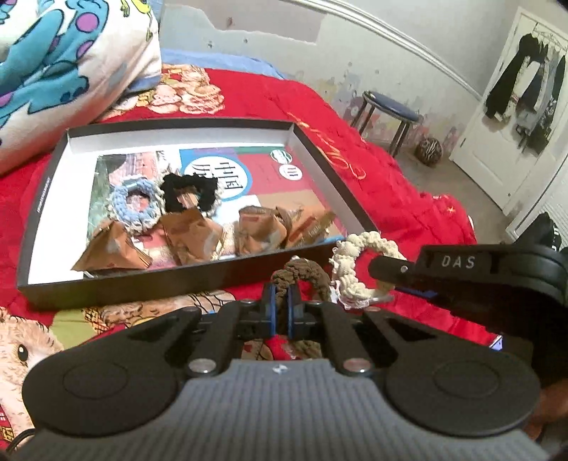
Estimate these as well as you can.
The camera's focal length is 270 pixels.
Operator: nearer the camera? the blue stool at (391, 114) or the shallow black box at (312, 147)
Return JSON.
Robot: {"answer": "shallow black box"}
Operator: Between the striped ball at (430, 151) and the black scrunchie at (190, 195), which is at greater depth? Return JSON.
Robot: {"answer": "striped ball"}
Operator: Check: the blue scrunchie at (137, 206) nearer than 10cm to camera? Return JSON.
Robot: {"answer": false}
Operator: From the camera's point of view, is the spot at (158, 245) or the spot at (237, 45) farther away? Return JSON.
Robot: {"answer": "spot at (237, 45)"}
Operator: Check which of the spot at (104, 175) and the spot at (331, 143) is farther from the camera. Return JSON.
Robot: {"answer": "spot at (331, 143)"}
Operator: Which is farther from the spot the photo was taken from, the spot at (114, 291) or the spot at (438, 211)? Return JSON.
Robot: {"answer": "spot at (438, 211)"}
